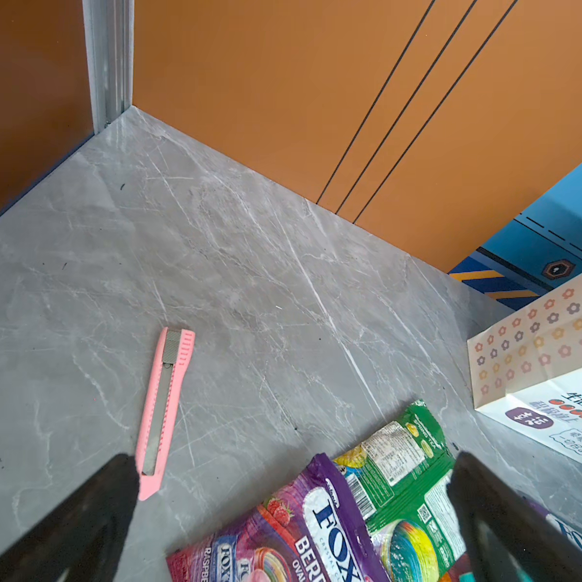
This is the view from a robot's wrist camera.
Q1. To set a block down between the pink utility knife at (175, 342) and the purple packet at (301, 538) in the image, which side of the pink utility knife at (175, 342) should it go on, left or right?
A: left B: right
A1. B: right

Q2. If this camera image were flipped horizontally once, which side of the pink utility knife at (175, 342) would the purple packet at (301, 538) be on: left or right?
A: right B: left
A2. B: left

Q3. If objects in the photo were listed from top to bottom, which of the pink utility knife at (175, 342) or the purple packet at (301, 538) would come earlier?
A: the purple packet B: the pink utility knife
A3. B: the pink utility knife

